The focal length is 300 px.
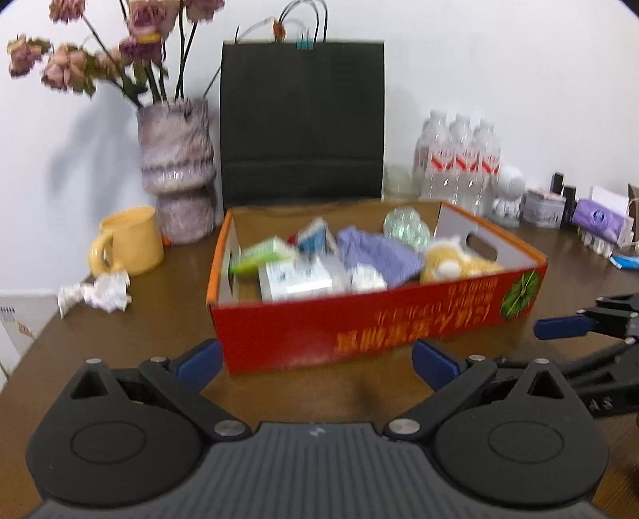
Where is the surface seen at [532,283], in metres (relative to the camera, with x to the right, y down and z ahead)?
(0.222, 0.017, 0.250)

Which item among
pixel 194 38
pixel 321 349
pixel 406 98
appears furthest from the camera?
pixel 406 98

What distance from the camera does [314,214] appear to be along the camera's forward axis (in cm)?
40.9

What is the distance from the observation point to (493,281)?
0.760 feet

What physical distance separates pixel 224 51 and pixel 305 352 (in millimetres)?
428

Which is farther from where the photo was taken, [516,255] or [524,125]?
[524,125]

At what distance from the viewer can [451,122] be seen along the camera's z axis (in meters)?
0.53

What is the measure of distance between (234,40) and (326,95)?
232mm

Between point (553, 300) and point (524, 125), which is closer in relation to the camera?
point (553, 300)

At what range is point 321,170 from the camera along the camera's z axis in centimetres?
44.6

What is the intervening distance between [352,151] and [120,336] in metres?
0.40

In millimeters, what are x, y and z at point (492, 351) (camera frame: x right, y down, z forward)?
(163, 79, 238)

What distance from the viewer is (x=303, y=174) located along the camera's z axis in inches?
17.59

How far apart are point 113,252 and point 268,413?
1.068 feet

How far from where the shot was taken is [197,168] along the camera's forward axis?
428 mm

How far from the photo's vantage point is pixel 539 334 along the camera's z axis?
21.5 centimetres

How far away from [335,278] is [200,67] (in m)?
0.48

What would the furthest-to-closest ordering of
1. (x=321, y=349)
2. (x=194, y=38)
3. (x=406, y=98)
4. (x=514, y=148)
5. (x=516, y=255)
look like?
(x=514, y=148)
(x=406, y=98)
(x=194, y=38)
(x=516, y=255)
(x=321, y=349)

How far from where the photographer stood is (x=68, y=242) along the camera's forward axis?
54.1cm

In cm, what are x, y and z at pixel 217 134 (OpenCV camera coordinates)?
(-18.1, -23.9, 47.7)

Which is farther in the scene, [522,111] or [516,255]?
[522,111]

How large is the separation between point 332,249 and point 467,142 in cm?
40.0

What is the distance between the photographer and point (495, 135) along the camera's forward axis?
0.55 metres
